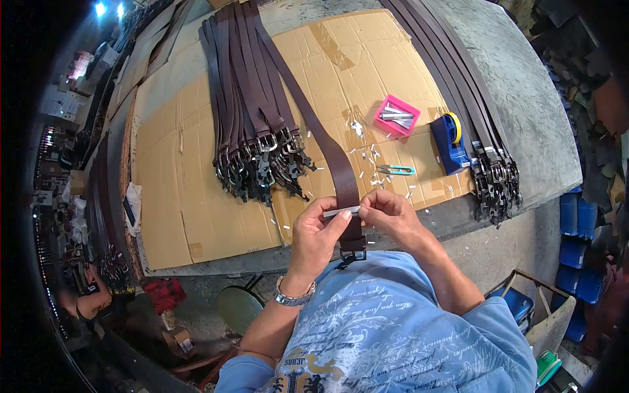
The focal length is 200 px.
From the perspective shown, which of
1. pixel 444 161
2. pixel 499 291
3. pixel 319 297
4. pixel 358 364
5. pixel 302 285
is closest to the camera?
pixel 358 364

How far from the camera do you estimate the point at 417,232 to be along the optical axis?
27.1cm

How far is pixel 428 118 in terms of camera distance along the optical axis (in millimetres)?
500

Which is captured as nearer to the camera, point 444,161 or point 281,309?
point 281,309

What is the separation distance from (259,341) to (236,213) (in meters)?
0.407

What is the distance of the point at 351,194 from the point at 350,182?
1.8 centimetres

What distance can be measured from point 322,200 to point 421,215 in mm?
343

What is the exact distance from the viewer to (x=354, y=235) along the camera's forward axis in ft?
1.041

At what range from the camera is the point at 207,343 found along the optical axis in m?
1.256

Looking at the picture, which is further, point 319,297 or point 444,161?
point 444,161

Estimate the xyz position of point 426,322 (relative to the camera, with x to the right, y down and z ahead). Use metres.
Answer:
(0.131, 0.166, 0.223)

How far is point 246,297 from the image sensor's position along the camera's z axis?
0.764m

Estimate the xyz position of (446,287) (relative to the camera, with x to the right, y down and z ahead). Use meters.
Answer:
(0.198, 0.148, 0.287)

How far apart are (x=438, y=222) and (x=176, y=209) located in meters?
0.900

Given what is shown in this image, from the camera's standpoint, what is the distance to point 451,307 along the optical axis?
29.1 centimetres

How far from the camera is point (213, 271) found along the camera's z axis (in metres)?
0.586

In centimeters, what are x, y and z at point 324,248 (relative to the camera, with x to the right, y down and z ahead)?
(-1.1, 6.3, 27.1)

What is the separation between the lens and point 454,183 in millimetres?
493

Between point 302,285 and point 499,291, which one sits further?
point 499,291

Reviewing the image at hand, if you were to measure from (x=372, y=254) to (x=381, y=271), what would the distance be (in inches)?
5.31

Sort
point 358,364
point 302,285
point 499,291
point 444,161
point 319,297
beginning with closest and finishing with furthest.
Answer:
point 358,364 < point 302,285 < point 319,297 < point 444,161 < point 499,291

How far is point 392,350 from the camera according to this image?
18.2 cm

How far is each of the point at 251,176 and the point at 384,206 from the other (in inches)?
14.19
